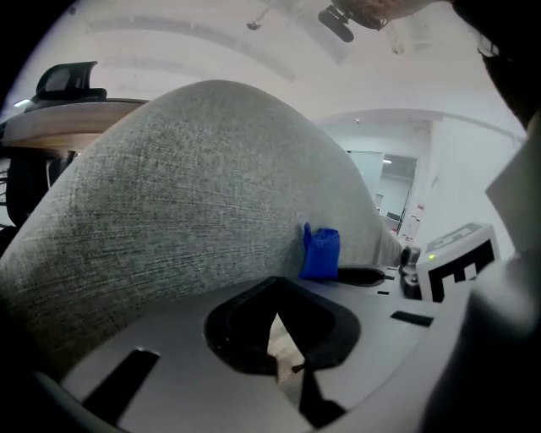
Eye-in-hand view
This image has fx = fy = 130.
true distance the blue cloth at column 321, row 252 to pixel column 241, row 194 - 103 millimetres
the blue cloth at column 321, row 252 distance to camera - 132 millimetres
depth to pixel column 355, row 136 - 2929 millimetres
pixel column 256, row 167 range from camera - 95 millimetres
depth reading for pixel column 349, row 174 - 174 millimetres
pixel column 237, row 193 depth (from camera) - 86 millimetres
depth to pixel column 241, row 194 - 88 millimetres
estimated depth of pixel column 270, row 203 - 104 millimetres
